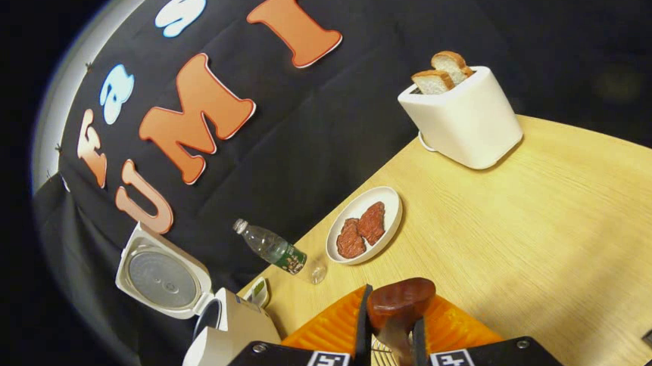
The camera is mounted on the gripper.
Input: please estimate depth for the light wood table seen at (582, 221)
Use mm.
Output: About 140 mm
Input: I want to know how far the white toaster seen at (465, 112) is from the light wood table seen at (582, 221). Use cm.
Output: About 21.8 cm
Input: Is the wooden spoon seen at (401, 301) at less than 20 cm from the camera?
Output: Yes
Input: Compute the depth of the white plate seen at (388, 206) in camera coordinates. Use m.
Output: About 0.476 m
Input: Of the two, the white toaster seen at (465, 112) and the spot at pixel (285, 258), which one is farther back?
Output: The spot at pixel (285, 258)
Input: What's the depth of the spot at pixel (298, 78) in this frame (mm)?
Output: About 617 mm
